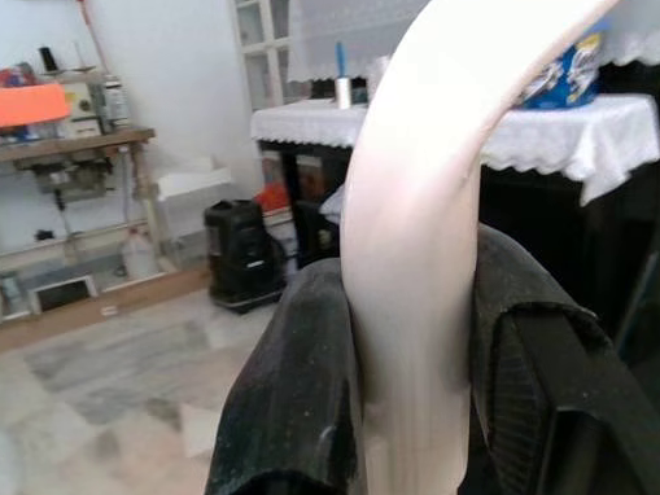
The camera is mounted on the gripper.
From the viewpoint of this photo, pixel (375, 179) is 7.0cm away.
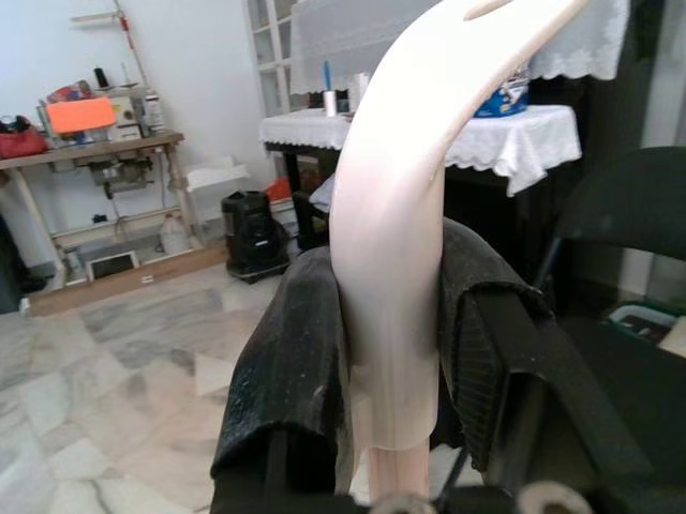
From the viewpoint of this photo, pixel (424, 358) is 8.6cm away.
